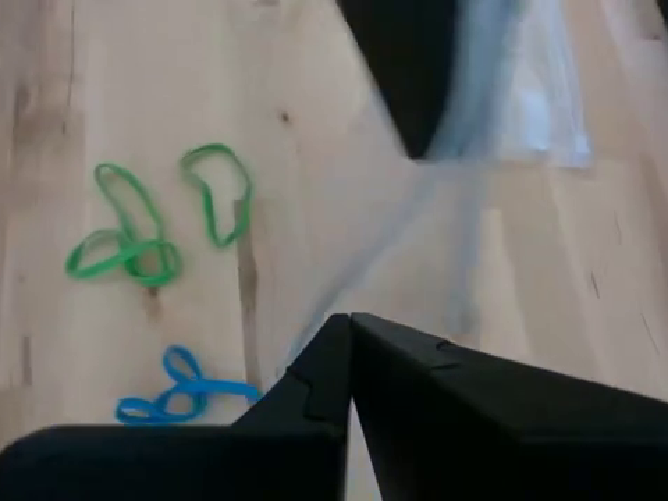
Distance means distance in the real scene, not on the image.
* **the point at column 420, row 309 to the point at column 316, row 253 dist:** 7.3cm
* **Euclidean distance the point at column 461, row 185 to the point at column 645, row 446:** 28.7cm
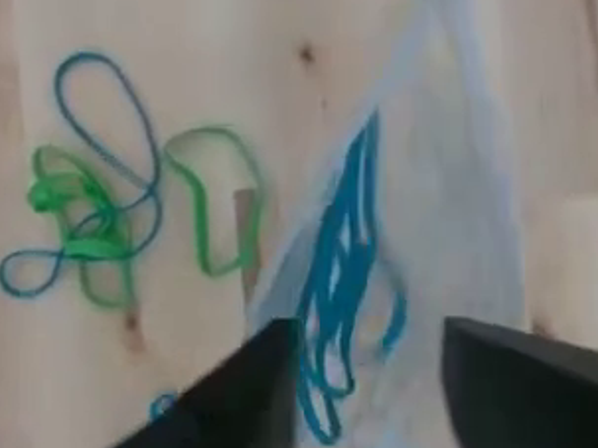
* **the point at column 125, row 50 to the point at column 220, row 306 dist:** 12.2cm
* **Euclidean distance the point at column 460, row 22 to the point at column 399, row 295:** 12.9cm
